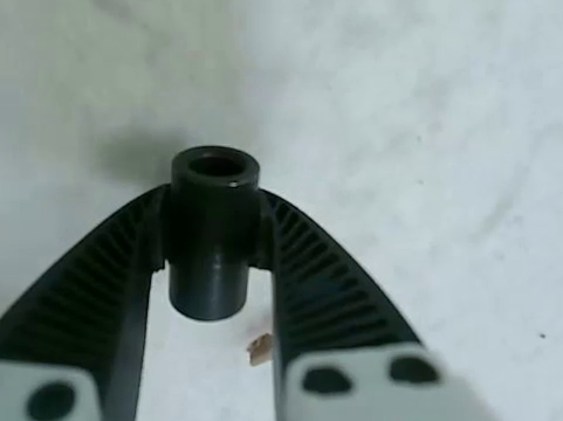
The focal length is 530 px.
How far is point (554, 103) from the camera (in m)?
0.144
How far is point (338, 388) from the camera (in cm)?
7.3
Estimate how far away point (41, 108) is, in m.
0.131
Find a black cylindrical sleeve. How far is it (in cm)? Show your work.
Pixel: (213, 243)
Endpoints: (208, 320), (217, 146)
Span in the image = √((217 − 208)² + (320 − 146)²) = 174 px
Physical span ≈ 4.2 cm
Depth = focal length × physical span ÷ span in the image = 530 × 4.2 ÷ 174 = 12.8 cm
